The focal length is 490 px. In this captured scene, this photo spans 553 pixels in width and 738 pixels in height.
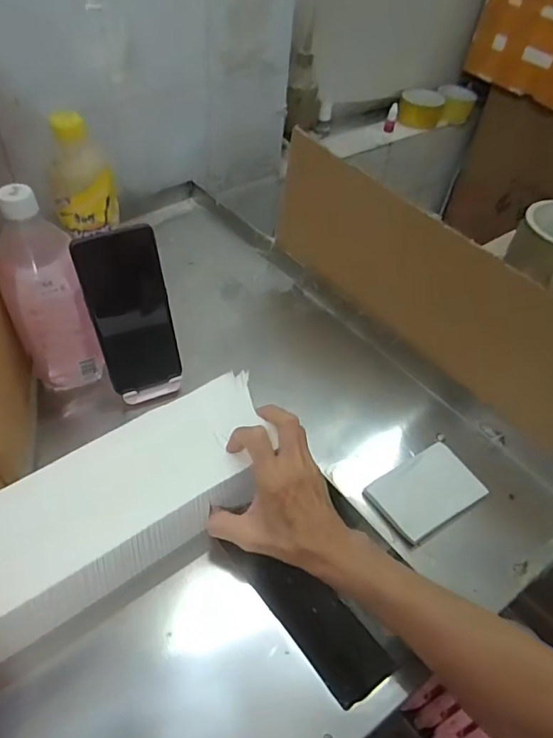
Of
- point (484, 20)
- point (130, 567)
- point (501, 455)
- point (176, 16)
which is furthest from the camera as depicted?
point (484, 20)

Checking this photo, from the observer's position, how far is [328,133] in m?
1.096

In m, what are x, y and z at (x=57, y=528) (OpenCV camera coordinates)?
(-0.170, 0.125, 0.352)

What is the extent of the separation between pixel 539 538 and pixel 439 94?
987 mm

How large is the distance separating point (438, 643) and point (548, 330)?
277 mm

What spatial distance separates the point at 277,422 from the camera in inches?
16.57

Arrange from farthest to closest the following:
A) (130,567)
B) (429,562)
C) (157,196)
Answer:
(157,196) → (429,562) → (130,567)

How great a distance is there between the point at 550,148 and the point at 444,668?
3.491 ft

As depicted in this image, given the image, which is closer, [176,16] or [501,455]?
[501,455]

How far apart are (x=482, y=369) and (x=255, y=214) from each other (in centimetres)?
53.6

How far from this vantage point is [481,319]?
0.494 metres

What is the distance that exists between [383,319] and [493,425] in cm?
16.4

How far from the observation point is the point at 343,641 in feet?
1.486

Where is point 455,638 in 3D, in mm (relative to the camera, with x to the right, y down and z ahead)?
(120, 186, 323)

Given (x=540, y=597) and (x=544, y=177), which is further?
(x=544, y=177)

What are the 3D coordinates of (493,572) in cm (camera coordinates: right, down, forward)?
(18.8, 18.2, 42.9)

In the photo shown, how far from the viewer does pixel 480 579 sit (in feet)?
1.386

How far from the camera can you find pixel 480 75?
113.9 centimetres

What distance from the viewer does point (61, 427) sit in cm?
51.5

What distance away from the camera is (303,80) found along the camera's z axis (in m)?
0.970

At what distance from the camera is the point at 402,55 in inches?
44.40

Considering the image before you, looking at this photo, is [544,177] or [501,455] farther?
[544,177]

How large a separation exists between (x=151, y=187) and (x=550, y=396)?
60.3 cm
